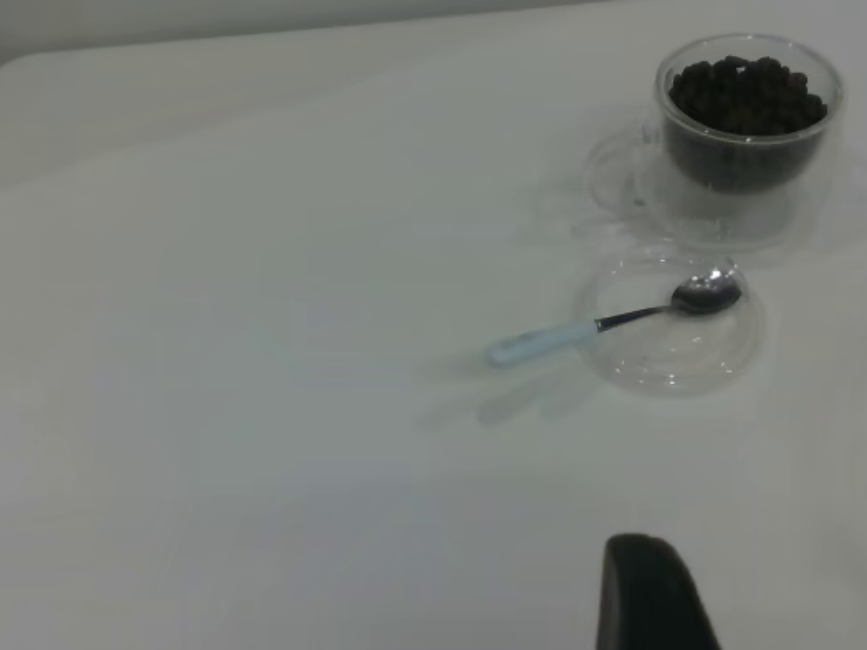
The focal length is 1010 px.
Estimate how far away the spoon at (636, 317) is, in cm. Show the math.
True size ≈ 13.1 cm
Edge pixels: (492, 365), (739, 283)
Size in pixels = √((739 − 492)² + (365 − 283)²) = 260 px
Depth = focal length × true size / size in pixels = 1010 × 13.1 / 260 = 50.9 cm
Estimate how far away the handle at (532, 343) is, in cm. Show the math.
True size ≈ 5.5 cm
Edge pixels: (489, 358), (594, 323)
Size in pixels = √((594 − 489)² + (358 − 323)²) = 111 px
Depth = focal length × true size / size in pixels = 1010 × 5.5 / 111 = 50.0 cm
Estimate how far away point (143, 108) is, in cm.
63.6
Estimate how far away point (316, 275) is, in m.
0.534
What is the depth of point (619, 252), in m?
0.527
